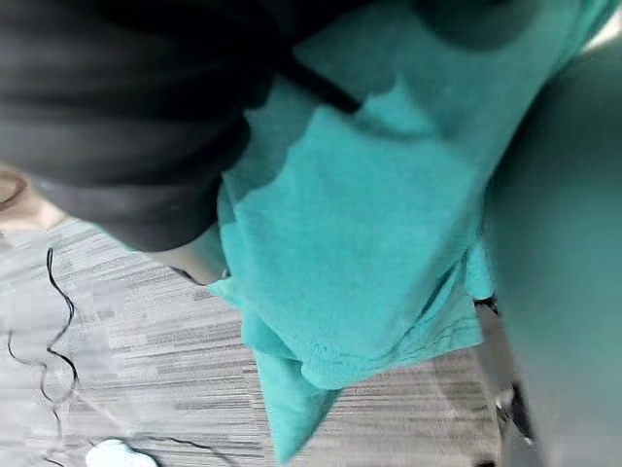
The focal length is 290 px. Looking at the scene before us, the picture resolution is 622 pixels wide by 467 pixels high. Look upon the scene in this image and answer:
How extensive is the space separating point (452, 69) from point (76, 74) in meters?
0.098

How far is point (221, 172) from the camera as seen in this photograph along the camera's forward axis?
83mm

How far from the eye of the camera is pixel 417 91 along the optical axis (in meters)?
0.076

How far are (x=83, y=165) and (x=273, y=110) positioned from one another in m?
0.049

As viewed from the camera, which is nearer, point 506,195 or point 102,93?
point 102,93

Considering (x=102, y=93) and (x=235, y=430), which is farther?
(x=235, y=430)

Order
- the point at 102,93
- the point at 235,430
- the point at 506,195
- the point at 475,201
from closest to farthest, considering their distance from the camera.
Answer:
the point at 102,93, the point at 475,201, the point at 506,195, the point at 235,430

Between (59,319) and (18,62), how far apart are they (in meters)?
1.340

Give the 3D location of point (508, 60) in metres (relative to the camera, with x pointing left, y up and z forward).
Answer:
(-0.063, 0.057, 0.089)

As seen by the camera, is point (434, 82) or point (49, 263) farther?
point (49, 263)

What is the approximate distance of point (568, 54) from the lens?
0.314ft

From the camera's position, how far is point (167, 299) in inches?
34.95

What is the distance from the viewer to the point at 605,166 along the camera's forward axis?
96 millimetres

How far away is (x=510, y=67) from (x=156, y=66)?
99 millimetres

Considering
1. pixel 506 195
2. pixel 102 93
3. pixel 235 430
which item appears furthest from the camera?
pixel 235 430

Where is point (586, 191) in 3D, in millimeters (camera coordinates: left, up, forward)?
(-98, 19, 101)

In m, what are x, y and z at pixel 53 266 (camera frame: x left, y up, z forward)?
(0.920, -0.078, 1.080)

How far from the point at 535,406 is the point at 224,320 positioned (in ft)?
2.534

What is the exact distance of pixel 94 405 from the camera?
0.999 metres

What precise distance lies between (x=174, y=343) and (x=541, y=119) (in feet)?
3.186

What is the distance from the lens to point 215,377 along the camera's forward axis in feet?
2.732

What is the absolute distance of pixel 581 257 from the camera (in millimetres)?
104

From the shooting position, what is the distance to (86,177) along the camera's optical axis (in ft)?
0.240
